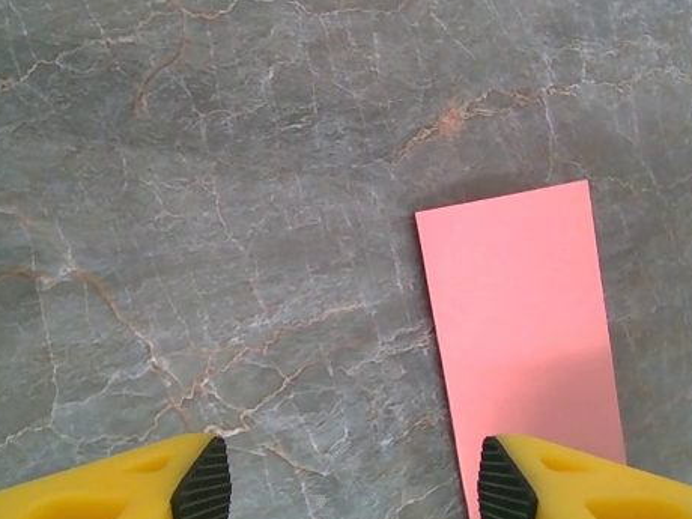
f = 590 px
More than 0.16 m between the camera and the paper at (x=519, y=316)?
yep
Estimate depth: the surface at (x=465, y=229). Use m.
0.244 m
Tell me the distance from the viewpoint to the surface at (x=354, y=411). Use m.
0.213 m
